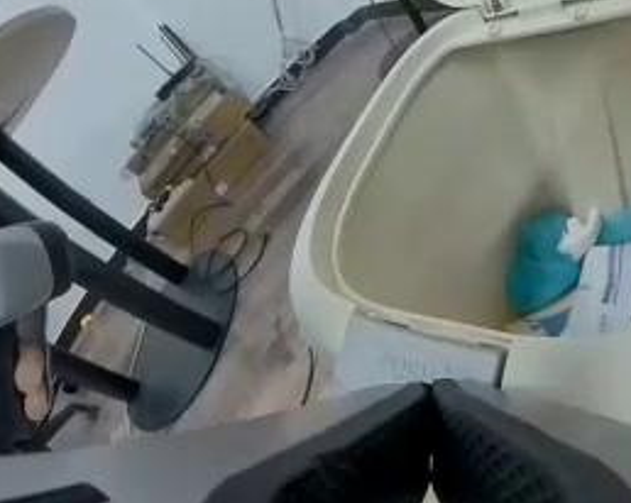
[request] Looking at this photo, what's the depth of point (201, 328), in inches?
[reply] About 39.4 inches.
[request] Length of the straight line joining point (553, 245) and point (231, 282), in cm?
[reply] About 93.0 centimeters.
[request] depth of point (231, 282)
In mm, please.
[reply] About 1130 millimeters.
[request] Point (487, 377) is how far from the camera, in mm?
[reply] About 106 millimeters.
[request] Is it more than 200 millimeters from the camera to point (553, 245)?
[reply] Yes.
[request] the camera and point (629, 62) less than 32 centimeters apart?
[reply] Yes.
